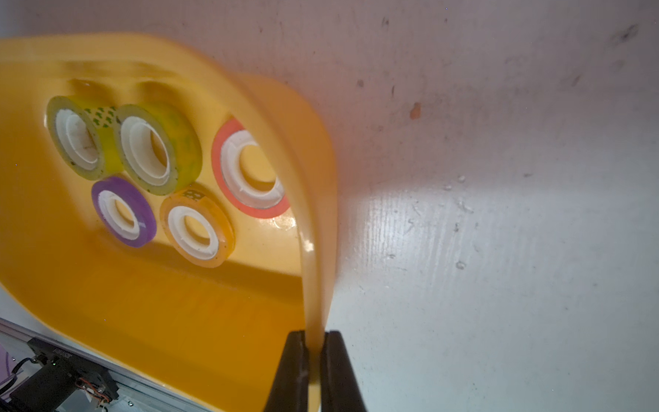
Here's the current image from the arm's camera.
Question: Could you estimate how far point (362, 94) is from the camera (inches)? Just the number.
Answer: 4.4

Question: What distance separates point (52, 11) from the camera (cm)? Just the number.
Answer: 14.0

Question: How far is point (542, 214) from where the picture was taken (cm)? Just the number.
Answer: 11.2

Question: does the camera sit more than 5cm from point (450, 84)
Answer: yes

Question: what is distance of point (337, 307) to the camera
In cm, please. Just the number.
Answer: 17.1

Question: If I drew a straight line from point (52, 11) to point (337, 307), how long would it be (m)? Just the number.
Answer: 0.242

